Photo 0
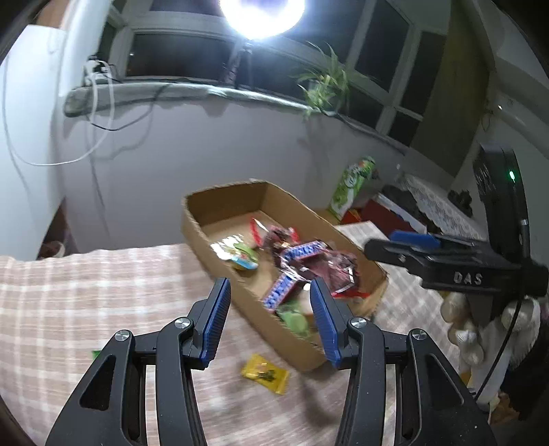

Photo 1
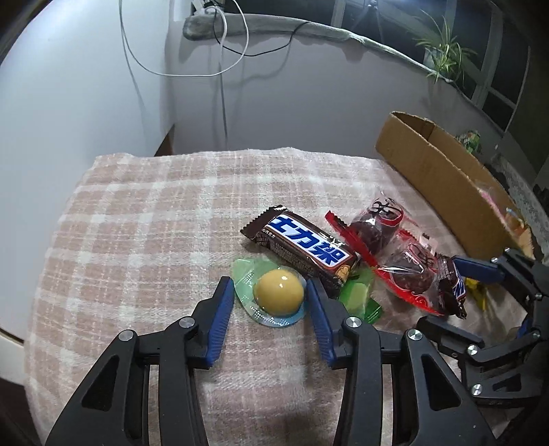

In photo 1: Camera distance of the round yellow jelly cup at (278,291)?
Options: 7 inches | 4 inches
4 inches
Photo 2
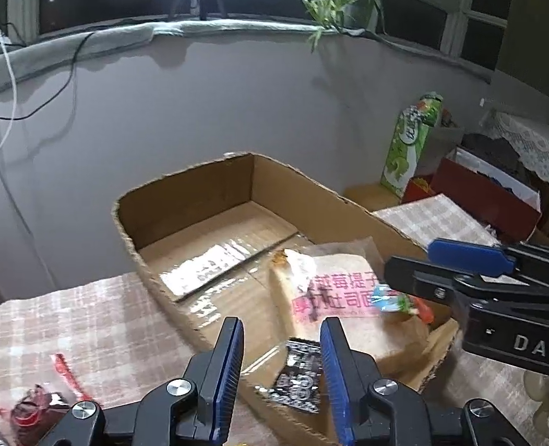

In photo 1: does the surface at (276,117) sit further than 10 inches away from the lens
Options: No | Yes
Yes
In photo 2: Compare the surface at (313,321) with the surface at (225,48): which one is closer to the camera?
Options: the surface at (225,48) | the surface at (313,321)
the surface at (313,321)
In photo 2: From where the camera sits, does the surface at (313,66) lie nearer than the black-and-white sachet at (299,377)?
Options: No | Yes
No
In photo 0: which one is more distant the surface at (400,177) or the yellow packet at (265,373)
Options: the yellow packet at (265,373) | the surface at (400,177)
the surface at (400,177)
